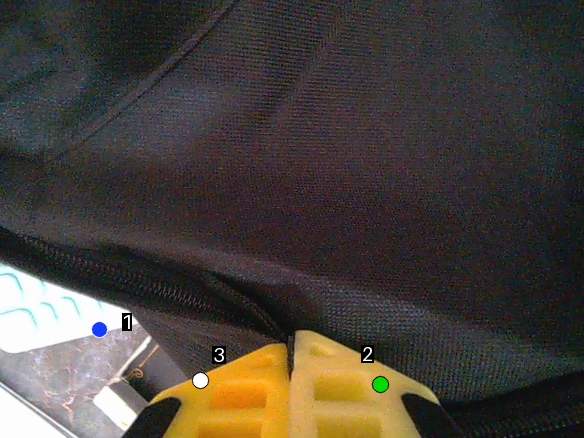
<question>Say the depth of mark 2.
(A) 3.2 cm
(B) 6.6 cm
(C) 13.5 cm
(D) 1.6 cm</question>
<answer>B</answer>
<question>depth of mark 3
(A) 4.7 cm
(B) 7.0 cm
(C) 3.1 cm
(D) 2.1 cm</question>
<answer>B</answer>
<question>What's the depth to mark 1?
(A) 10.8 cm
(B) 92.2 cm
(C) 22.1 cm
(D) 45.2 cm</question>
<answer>C</answer>
